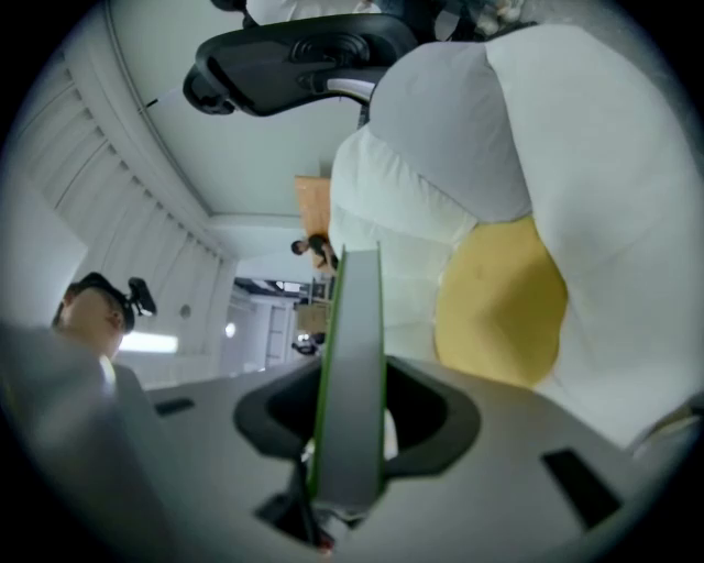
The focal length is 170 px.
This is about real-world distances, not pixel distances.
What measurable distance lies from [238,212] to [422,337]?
2477 mm

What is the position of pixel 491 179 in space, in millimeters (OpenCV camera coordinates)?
(191, -141, 176)

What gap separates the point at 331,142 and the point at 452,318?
145.0cm

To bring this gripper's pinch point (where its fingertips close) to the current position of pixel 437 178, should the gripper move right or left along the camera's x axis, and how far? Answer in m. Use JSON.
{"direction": "right", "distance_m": 0.143}

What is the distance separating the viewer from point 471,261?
30.2 cm

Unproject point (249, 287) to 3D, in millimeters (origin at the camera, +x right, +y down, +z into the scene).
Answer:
(-4541, 401, 6225)

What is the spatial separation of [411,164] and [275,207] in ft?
6.531

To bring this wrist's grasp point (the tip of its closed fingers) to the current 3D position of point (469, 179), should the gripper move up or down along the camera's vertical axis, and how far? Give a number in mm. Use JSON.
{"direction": "up", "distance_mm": 204}

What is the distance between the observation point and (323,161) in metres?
1.254

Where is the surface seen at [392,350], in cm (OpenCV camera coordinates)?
(10.0, 20.6, 44.2)

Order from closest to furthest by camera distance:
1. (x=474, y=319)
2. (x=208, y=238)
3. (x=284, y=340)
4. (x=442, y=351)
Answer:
(x=474, y=319) < (x=442, y=351) < (x=208, y=238) < (x=284, y=340)

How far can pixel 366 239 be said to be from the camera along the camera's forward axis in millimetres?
412

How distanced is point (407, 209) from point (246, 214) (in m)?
2.285

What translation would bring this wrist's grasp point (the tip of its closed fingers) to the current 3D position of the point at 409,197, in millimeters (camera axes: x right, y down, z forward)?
(107, -206, 180)

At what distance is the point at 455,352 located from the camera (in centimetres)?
32.2

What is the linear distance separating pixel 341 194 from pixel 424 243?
0.232 metres

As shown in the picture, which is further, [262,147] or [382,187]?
[262,147]

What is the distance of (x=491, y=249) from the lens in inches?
9.97

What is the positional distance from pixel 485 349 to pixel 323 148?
5.183 ft

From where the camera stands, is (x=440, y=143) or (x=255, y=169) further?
(x=255, y=169)

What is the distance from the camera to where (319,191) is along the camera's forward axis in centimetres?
130.3

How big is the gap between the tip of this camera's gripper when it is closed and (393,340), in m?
0.391

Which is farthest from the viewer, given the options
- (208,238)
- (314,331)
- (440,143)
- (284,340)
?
(284,340)

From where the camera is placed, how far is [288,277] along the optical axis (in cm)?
361.3

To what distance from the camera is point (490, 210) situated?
22.2 cm

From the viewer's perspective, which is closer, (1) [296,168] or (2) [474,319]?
(2) [474,319]

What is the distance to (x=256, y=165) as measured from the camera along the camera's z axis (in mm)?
1234
